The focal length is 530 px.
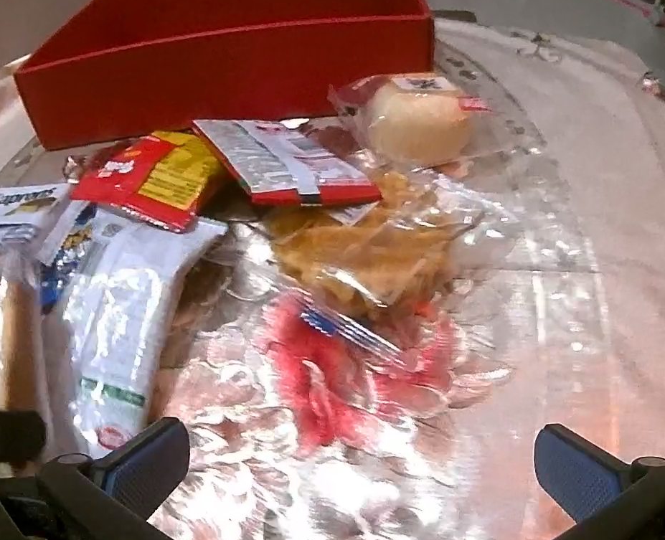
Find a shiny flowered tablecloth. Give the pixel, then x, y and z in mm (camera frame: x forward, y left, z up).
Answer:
(618, 279), at (236, -140, -3)

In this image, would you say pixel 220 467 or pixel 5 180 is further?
pixel 5 180

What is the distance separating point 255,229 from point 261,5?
284mm

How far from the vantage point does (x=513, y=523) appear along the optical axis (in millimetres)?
172

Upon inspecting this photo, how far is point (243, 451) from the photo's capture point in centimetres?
20.0

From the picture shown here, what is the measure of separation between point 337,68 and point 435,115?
0.082 m

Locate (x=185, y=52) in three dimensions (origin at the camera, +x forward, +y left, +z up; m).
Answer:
(0.307, 0.093, 0.136)

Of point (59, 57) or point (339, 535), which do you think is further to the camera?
point (59, 57)

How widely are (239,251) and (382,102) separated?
0.366 ft

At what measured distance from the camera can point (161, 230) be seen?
237 mm

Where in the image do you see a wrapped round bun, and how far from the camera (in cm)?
(421,117), 27.3 cm

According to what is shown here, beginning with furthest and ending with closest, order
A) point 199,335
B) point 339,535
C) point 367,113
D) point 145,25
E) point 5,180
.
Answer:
point 145,25, point 5,180, point 367,113, point 199,335, point 339,535

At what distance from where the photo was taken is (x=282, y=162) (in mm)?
252

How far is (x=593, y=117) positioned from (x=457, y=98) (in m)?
0.125

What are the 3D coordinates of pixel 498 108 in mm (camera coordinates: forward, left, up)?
(341, -111, 111)

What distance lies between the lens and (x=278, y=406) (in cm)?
21.2

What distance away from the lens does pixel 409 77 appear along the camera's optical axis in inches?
11.62

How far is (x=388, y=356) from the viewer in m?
0.221

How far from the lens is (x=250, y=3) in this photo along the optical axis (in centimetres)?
44.8
